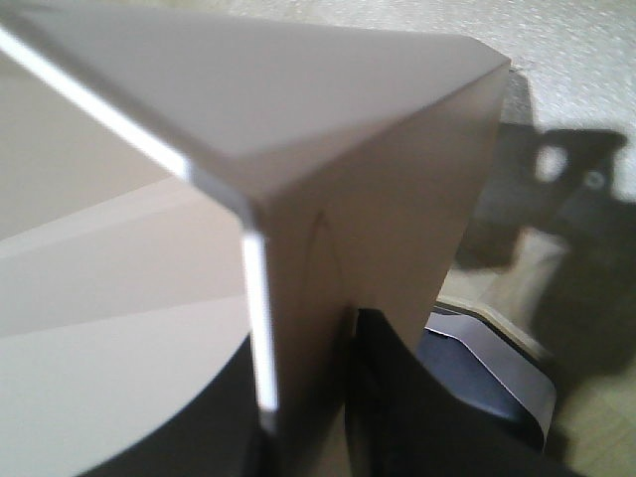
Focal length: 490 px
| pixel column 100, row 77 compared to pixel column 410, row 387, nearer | pixel column 410, row 387 |
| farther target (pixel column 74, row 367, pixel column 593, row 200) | pixel column 593, row 200 |
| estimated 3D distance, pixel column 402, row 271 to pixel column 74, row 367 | 21.0 cm |
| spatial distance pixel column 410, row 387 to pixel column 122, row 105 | 6.4 cm |
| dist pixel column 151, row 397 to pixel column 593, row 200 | 55.0 cm |
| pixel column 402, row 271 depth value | 18.1 cm |
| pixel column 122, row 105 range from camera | 8.4 cm |
